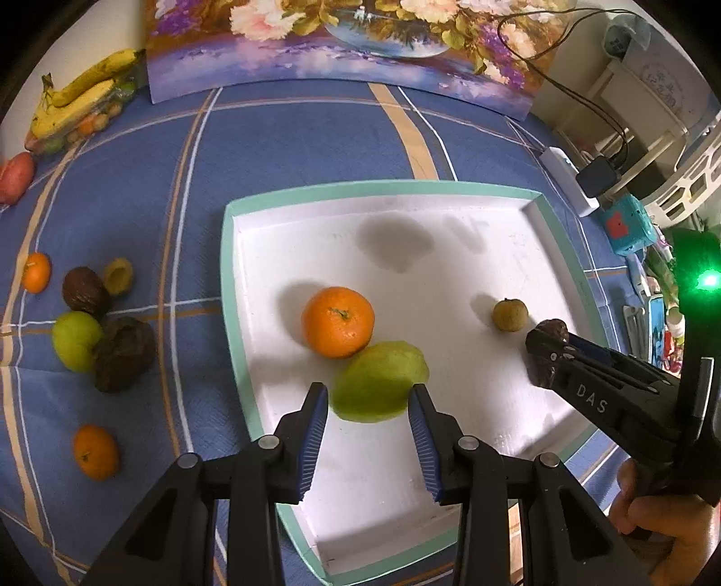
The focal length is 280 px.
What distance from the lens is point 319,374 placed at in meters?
0.154

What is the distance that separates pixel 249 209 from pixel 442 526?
23.4 centimetres

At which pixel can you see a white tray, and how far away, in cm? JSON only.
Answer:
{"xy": [450, 216], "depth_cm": 21.4}

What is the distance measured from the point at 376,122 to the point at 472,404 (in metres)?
0.271

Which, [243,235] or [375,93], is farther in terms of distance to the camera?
[375,93]

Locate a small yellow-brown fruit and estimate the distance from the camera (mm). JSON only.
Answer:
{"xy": [509, 315], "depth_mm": 175}

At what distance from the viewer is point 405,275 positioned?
0.611 ft

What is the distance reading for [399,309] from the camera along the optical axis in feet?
0.583

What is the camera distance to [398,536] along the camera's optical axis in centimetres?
13.3

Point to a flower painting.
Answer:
[342, 40]

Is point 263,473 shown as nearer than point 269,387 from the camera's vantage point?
Yes

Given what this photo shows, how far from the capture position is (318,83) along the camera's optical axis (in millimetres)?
247

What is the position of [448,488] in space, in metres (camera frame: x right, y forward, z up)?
(0.022, 0.061, -0.046)

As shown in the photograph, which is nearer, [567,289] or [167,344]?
[167,344]

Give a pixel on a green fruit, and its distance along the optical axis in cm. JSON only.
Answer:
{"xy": [380, 381], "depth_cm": 12.7}

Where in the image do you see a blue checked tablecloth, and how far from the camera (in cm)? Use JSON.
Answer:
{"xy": [280, 149], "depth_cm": 19.6}

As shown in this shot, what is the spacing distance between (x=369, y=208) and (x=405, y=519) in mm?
214

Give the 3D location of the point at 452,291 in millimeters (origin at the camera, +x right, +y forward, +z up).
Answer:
(63, 192, 18)

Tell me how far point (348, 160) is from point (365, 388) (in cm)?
18.4

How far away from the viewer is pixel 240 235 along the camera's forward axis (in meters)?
0.164

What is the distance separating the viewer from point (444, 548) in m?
0.109

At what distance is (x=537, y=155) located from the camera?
31.5cm
